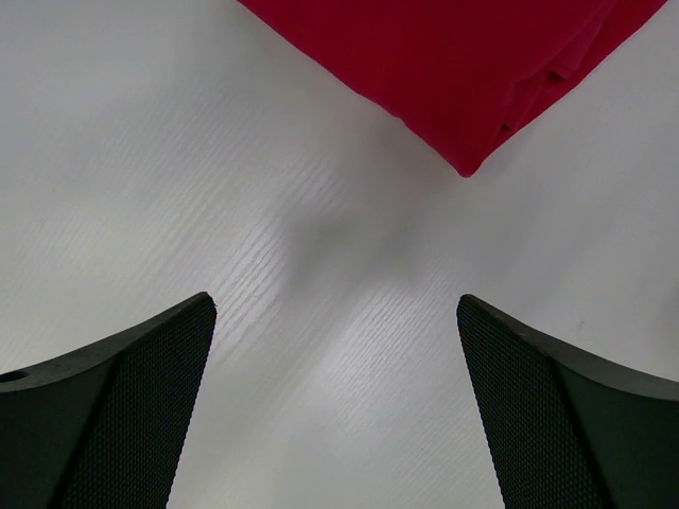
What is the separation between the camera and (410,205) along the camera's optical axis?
232mm

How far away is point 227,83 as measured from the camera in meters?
0.225

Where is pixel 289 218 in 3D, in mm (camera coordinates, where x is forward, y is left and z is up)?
(235, 29, 20)

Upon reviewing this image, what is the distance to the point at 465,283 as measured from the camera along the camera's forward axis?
23.8 centimetres

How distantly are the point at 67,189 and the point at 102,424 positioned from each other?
20.0 cm

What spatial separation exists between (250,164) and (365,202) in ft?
0.220

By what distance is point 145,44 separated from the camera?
0.223 meters

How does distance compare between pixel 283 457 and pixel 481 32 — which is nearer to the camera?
pixel 481 32

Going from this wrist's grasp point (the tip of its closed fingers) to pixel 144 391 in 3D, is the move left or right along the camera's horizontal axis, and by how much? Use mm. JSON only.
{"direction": "left", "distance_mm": 45}

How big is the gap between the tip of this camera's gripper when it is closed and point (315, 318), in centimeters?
9.7

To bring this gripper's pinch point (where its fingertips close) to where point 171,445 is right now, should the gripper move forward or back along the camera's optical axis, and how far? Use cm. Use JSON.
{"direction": "back", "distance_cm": 3.4}

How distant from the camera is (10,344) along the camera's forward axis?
251 mm

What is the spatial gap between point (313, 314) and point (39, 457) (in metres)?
0.180

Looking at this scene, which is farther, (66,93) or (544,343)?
(66,93)

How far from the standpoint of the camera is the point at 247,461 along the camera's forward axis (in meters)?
0.259

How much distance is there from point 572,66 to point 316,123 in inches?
5.10

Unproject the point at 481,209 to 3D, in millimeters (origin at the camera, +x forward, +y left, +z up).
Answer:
(231, -78, 25)

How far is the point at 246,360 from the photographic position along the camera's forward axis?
248 millimetres

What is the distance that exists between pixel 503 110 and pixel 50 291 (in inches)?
10.60

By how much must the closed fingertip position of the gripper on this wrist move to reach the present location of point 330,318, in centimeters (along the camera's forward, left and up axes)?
(9.4, 0.3, -2.0)

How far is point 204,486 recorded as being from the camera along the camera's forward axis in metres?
0.262

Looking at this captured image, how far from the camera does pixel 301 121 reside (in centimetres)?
22.7

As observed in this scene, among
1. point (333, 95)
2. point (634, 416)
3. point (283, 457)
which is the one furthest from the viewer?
point (283, 457)

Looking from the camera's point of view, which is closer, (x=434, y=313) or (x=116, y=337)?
(x=116, y=337)

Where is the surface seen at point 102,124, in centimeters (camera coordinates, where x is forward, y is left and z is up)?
(22.9, 13.3, 7.2)

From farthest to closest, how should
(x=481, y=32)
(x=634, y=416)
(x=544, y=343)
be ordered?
1. (x=481, y=32)
2. (x=544, y=343)
3. (x=634, y=416)

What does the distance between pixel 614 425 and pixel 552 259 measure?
187 mm
